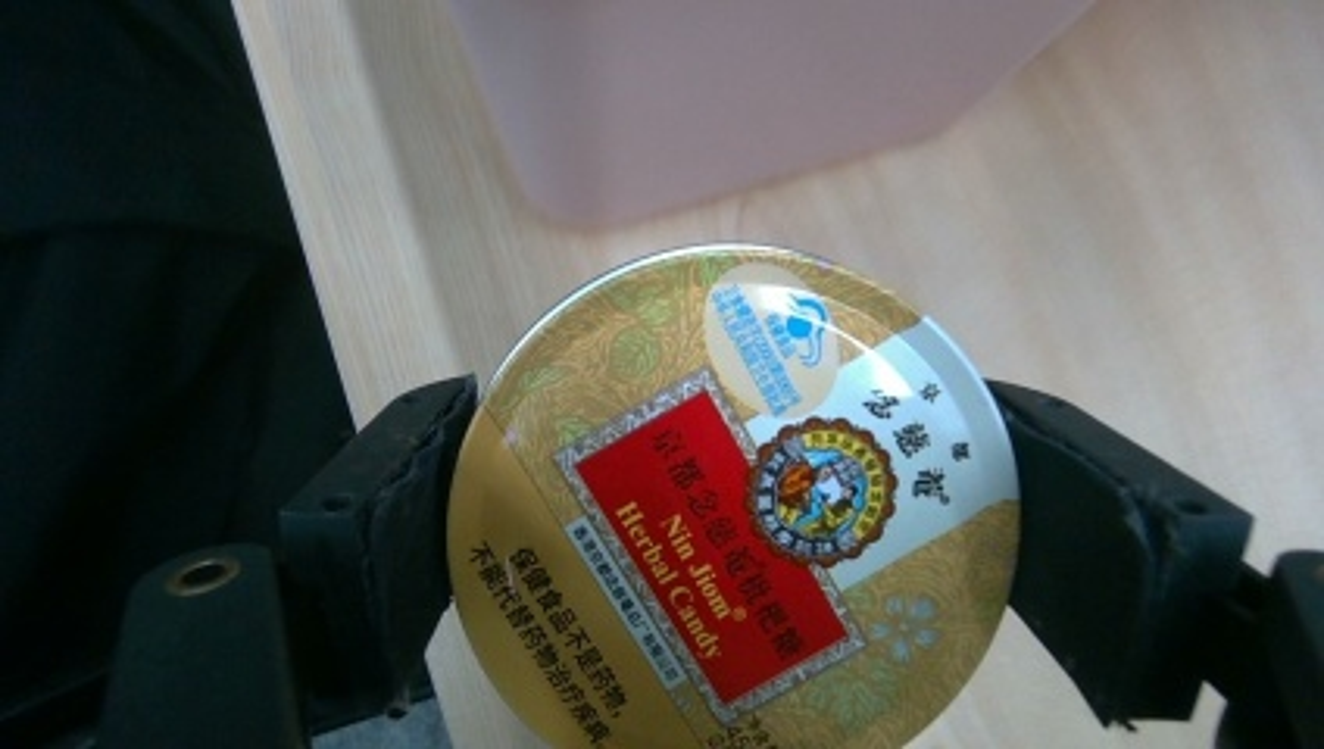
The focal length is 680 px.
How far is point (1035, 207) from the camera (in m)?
0.22
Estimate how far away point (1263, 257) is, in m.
0.23
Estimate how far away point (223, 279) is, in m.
0.25
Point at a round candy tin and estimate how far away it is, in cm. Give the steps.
Location: (738, 516)
Opposite edges: (453, 500), (1015, 493)
Size in pixels = √((1015 − 453)² + (500 − 493)²) = 562 px
Real size ≈ 6.5 cm
Depth = focal length × real size / size in pixels = 680 × 6.5 / 562 = 7.9 cm
